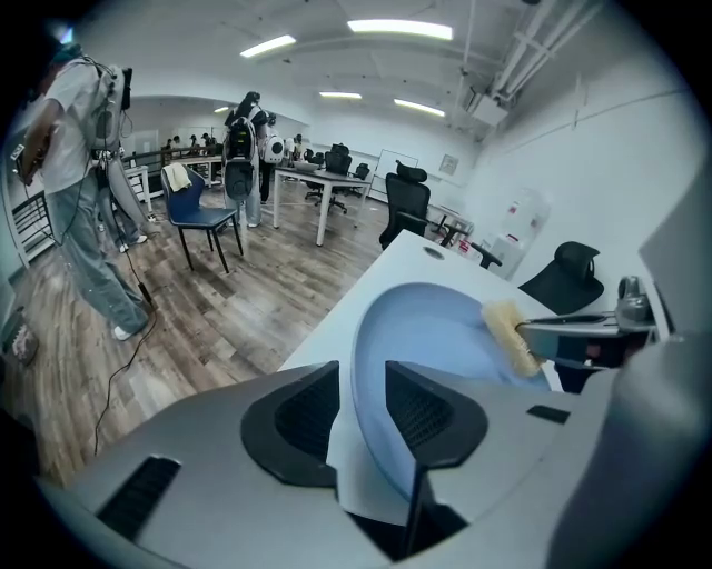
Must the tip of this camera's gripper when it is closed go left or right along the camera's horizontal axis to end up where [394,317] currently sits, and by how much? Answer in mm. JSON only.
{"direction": "right", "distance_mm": 31}

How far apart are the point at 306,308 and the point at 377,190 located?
5054 millimetres

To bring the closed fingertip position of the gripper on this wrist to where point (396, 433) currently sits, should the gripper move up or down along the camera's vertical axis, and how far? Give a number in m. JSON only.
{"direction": "down", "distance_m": 0.062}

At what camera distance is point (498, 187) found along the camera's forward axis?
74.22 inches

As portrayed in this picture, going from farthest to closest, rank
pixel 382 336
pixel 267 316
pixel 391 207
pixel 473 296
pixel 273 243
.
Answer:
pixel 273 243 → pixel 391 207 → pixel 267 316 → pixel 473 296 → pixel 382 336

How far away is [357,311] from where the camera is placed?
0.644 feet

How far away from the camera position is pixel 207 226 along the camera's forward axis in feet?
2.91

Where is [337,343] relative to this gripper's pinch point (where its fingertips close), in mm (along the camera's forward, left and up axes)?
(45, 30, -5)

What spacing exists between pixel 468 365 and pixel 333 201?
11.580 feet

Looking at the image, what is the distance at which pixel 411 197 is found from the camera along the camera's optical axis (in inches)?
53.61

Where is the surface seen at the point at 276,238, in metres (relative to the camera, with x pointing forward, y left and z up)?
(1.784, 0.962, 0.516)

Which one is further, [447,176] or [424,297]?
[447,176]

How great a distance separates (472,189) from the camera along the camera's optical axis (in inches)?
128.20

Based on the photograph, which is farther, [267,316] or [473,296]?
[267,316]

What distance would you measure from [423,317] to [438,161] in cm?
562.5

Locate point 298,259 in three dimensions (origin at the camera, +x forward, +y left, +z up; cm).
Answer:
(157.8, 60.0, 23.1)

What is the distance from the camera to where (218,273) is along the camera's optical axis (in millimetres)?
1135

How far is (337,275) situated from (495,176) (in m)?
3.09

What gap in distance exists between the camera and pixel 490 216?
1.95 m

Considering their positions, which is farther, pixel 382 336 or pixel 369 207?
pixel 369 207

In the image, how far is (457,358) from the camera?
175 mm

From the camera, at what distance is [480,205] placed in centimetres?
246.5

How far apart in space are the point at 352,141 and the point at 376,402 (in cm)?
625.7

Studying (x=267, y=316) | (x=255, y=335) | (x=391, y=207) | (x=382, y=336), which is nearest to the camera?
(x=382, y=336)

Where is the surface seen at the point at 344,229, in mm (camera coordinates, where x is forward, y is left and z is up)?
(2508, 243, 826)

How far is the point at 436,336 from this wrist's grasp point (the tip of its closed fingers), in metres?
0.12

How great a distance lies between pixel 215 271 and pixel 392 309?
1565 millimetres
